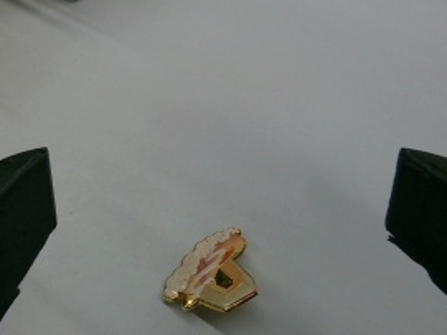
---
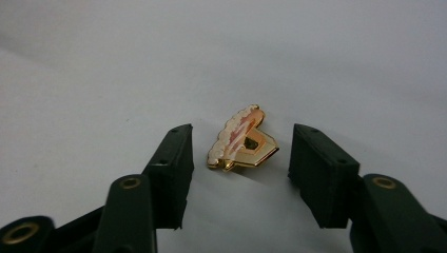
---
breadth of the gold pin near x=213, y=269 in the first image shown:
1 inch
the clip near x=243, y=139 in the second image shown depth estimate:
4 inches
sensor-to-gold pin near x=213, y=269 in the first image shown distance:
5 inches
